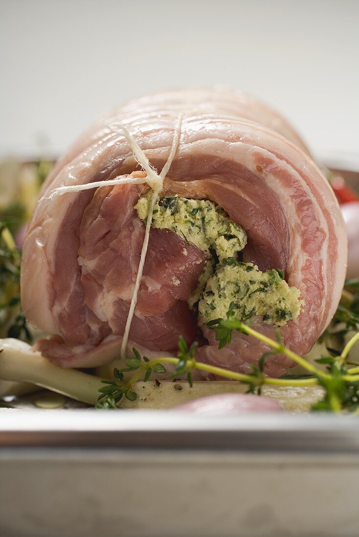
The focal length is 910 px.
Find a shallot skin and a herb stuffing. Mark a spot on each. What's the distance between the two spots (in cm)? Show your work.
Shallot skin: at (231, 404), depth ≈ 28.6 cm
Herb stuffing: at (224, 264), depth ≈ 33.2 cm
Offset across the image ≈ 4.5 cm
Depth offset = 33.2 − 28.6 = 4.6 cm
Distance = √(offset across the image² + depth offset²) = √(4.5² + 4.6²) = 6.4 cm
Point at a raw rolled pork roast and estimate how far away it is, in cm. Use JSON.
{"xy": [174, 265], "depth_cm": 33.0}
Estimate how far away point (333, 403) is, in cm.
27.9
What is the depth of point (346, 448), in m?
0.26
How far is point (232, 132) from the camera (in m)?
0.34
